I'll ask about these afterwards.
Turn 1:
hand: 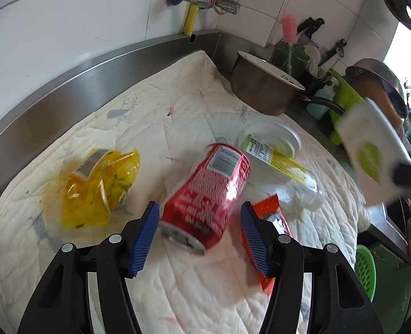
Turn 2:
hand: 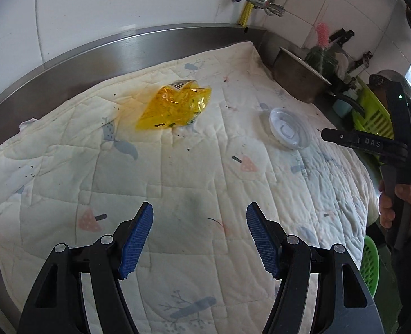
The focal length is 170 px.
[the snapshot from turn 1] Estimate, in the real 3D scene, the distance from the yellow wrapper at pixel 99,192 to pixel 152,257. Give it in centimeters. Estimated: 8.4 centimetres.
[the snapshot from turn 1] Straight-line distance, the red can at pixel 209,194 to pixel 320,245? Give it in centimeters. ~22.1 centimetres
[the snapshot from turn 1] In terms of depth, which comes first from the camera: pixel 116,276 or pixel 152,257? Going with pixel 116,276.
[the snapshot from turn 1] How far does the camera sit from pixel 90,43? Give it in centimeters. The camera is 13.0 centimetres from pixel 90,43.
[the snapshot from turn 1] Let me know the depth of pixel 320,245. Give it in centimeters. Approximately 21.3 centimetres.
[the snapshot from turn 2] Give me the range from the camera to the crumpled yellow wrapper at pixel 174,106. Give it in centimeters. Maybe 19.9 centimetres.
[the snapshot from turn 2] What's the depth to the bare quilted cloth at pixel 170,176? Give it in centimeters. About 19.7 centimetres.
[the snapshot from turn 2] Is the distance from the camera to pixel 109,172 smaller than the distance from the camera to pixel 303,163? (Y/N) Y
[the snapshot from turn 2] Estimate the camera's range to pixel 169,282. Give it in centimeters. It's about 13.7 centimetres away.
